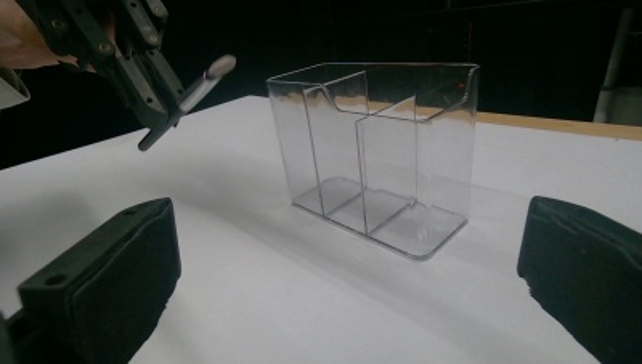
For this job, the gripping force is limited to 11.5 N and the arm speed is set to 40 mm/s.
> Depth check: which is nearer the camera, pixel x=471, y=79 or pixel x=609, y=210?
pixel x=471, y=79
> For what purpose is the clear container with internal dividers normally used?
It is normally used to store and sort small items, such as stationery, in separate compartments.
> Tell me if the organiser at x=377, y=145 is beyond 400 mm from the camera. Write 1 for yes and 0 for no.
0
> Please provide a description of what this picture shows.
A transparent compartmented organiser stands on a white tabletop between two dark gripper fingers, while another dark mechanical gripper at the upper left holds a slender object with a pale, rounded end.
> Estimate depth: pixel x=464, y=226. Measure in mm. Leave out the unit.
232
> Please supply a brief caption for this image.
Clear organiser before robotic grippers
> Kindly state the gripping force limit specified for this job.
The gripping force is limited to 11.5 N.
